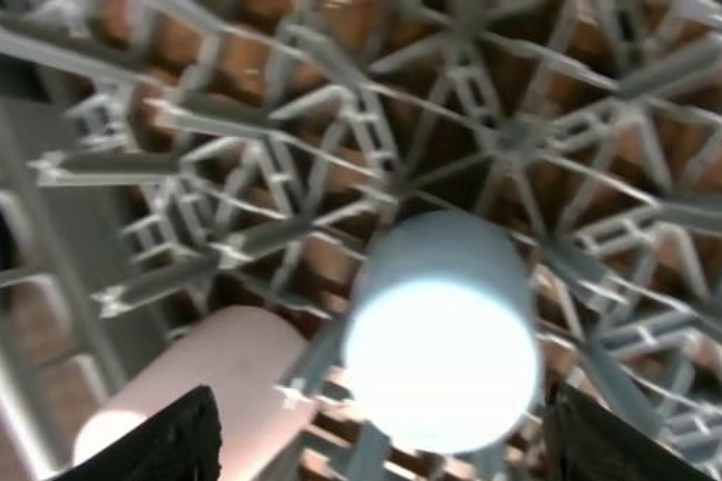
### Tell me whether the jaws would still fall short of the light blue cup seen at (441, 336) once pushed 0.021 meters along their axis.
yes

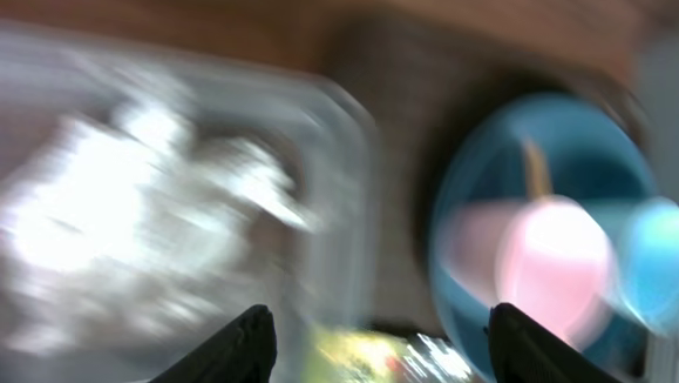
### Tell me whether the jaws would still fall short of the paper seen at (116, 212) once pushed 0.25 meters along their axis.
no

